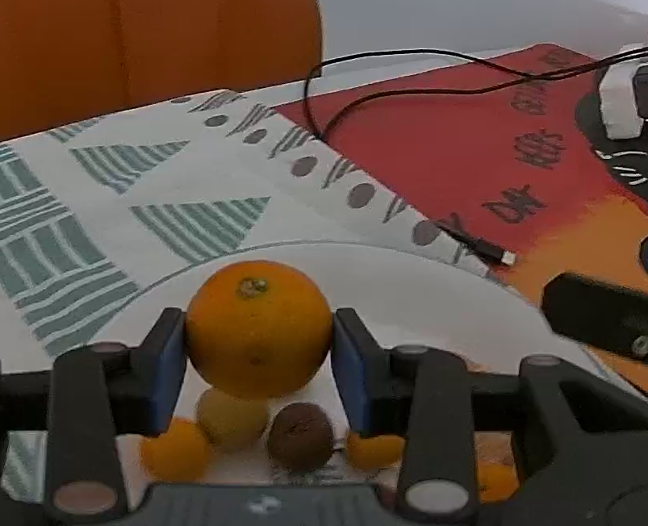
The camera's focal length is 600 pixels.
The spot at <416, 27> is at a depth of 35 inches.
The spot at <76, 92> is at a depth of 23 inches.
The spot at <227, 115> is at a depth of 17 inches.
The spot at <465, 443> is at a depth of 3 inches.
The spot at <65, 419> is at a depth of 3 inches.
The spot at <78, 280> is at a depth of 11 inches.
